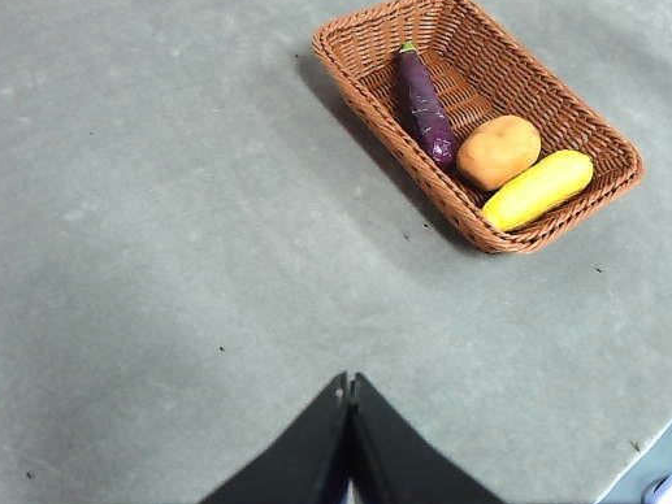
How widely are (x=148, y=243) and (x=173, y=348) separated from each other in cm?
9.7

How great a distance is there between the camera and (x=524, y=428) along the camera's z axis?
1.466ft

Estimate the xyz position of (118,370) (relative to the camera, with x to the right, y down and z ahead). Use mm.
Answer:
(-156, 86, 427)

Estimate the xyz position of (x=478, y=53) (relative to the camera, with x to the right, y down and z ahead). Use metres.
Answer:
(0.150, -0.208, 0.626)

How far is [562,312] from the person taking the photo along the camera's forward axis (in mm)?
509

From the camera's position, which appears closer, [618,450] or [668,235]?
[618,450]

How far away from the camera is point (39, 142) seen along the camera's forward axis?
53.0cm

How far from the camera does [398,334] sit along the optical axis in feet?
1.558

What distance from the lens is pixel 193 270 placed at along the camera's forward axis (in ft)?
1.577

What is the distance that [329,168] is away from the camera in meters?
0.560

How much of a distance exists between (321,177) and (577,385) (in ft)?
0.939

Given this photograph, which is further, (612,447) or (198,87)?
(198,87)

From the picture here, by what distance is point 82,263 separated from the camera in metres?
0.472

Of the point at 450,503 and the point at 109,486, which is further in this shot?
the point at 109,486

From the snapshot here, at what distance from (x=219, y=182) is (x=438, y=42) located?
0.307 m

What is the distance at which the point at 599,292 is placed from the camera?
0.527 metres

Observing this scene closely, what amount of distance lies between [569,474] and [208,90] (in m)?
0.472
